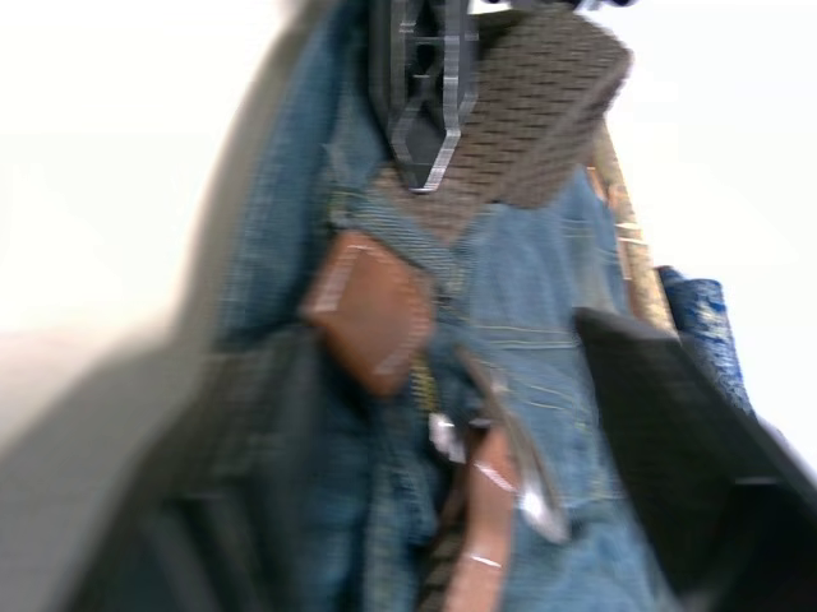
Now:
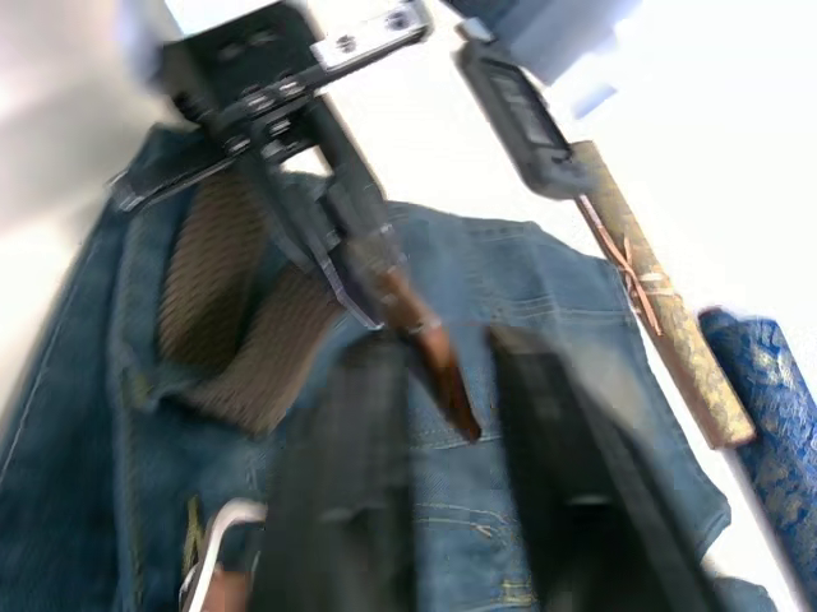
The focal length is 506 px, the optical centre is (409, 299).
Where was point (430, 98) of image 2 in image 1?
out of view
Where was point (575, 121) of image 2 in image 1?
hidden
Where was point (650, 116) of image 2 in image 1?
[633, 73]
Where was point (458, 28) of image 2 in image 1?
out of view
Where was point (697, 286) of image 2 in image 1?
[652, 242]
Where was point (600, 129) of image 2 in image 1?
hidden
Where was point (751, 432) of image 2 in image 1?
hidden
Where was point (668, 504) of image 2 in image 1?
on the gripper
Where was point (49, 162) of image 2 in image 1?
out of view
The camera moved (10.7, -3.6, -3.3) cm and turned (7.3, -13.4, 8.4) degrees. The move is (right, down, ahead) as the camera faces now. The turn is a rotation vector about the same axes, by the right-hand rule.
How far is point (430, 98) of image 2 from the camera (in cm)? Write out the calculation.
Same point in image 1: out of view, so can't triangulate
Depth ~ 46.8 cm
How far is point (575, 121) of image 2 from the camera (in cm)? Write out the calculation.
Same point in image 1: hidden, so can't triangulate
Depth ~ 73.7 cm
